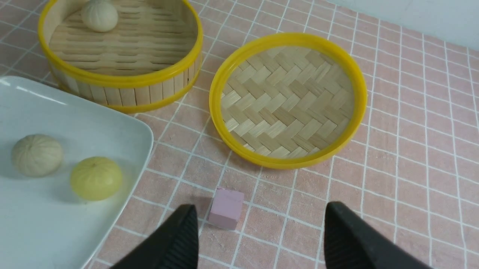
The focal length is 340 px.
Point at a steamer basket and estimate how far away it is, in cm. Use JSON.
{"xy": [123, 80], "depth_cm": 43.6}
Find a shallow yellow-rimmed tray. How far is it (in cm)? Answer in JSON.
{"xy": [287, 99], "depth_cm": 52.0}
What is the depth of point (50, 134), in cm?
44.3
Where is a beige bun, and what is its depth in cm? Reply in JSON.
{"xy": [37, 155], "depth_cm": 38.8}
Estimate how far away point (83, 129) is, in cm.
45.4
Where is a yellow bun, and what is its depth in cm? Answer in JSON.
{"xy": [95, 178], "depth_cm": 38.0}
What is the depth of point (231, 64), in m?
0.535
